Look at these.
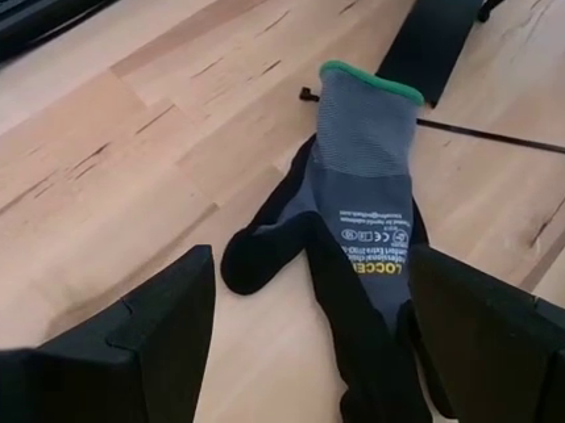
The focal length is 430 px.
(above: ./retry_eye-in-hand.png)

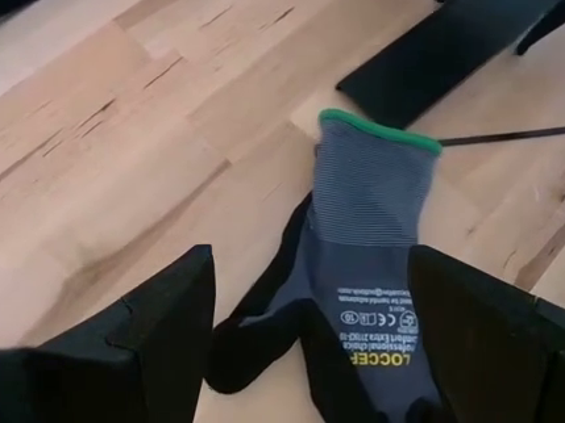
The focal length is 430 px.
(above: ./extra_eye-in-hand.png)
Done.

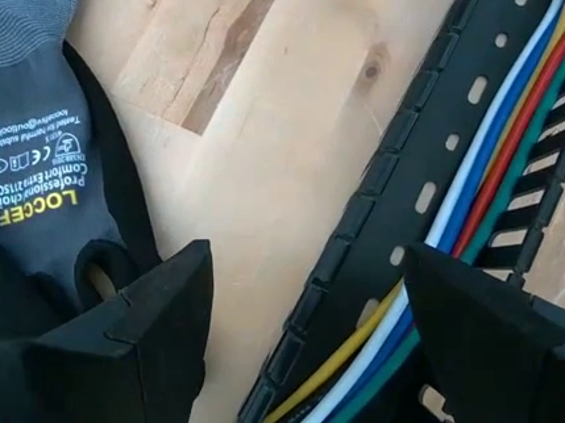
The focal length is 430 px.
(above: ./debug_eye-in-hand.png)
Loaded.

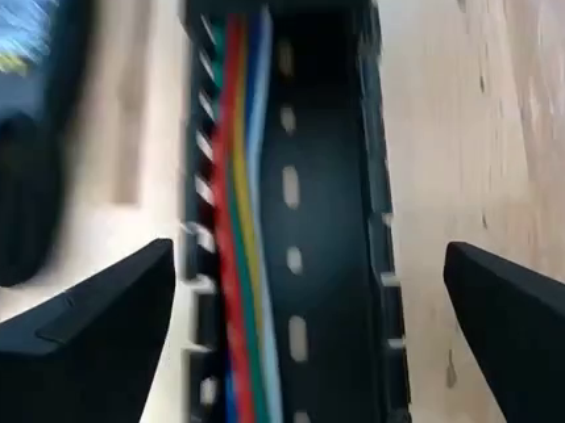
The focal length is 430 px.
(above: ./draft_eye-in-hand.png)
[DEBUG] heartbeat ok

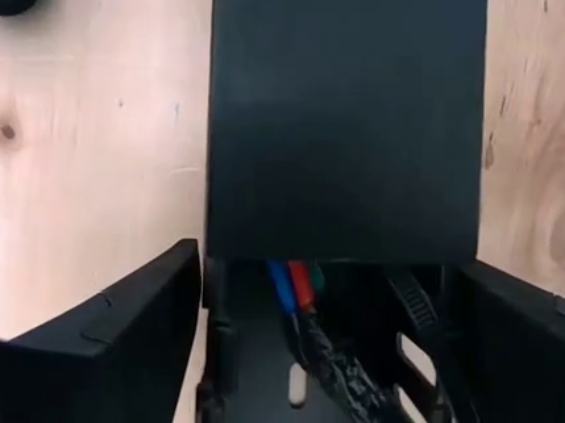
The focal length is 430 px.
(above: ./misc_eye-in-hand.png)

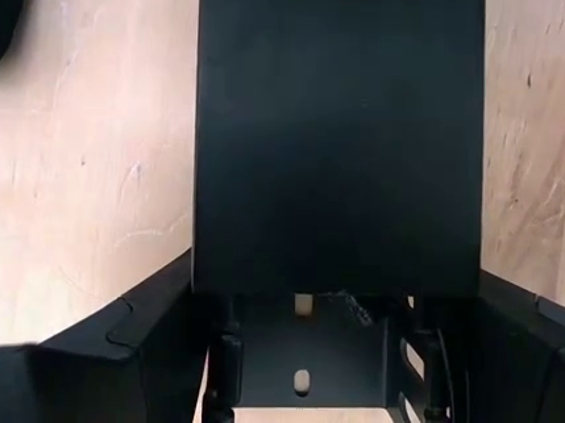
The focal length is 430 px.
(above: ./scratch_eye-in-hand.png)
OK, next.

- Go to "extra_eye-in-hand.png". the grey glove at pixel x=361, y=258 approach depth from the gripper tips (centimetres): 11
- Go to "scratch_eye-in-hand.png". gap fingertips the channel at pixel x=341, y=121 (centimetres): 5
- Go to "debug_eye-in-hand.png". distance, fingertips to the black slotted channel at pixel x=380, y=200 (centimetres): 6
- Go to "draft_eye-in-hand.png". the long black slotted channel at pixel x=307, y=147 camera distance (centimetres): 14
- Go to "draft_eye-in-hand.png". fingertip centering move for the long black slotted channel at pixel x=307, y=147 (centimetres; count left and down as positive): (0, -2)
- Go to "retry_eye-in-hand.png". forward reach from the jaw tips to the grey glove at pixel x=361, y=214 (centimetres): 14
